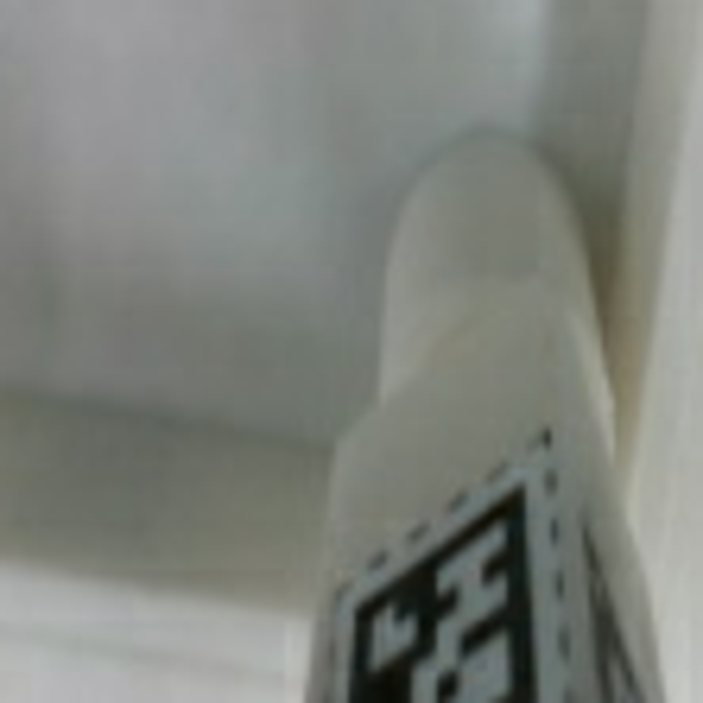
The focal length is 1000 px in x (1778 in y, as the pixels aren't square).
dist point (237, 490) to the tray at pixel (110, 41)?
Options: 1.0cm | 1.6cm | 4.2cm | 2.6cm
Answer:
4.2cm
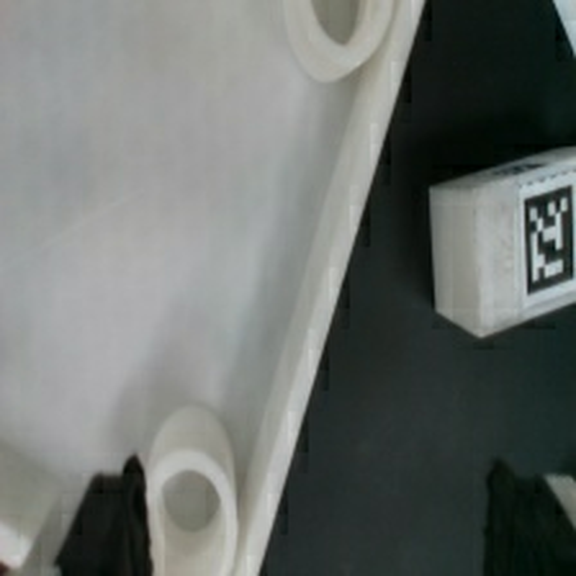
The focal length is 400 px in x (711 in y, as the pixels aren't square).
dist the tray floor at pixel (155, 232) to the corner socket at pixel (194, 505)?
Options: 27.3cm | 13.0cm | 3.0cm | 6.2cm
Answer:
6.2cm
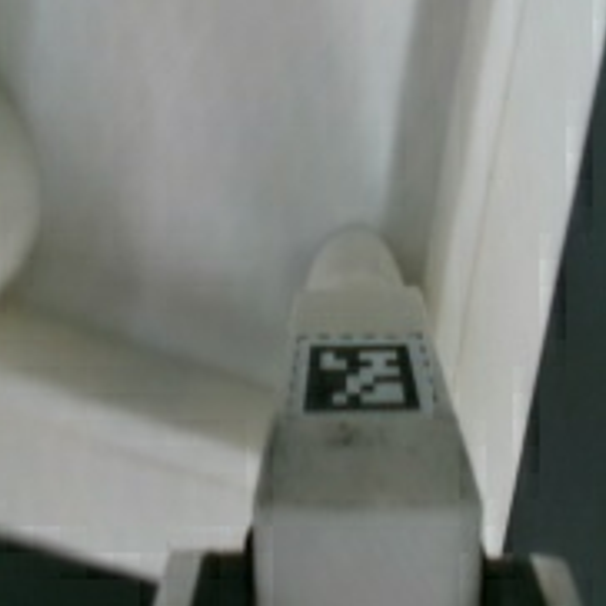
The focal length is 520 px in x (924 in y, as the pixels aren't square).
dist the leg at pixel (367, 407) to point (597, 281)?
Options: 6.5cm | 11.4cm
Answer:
11.4cm
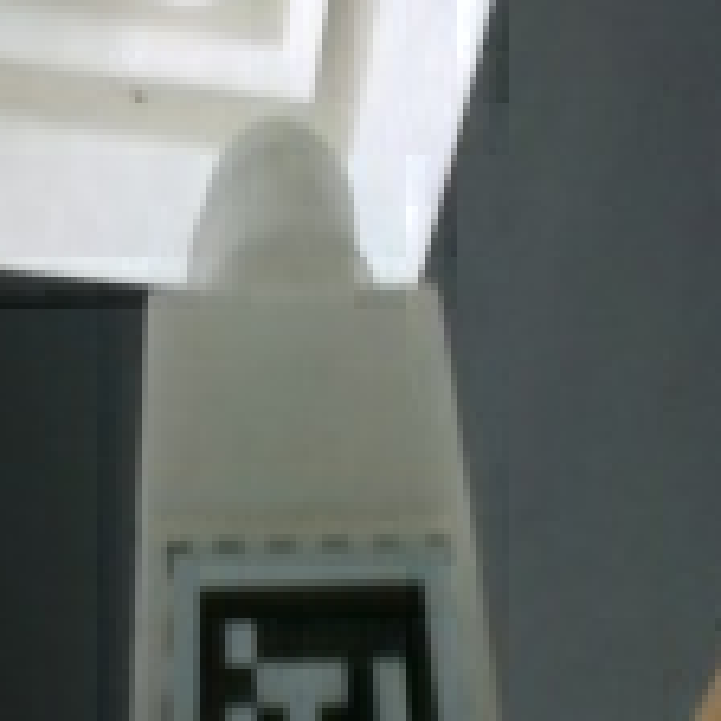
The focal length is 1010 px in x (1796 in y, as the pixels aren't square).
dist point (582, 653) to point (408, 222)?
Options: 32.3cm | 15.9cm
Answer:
15.9cm
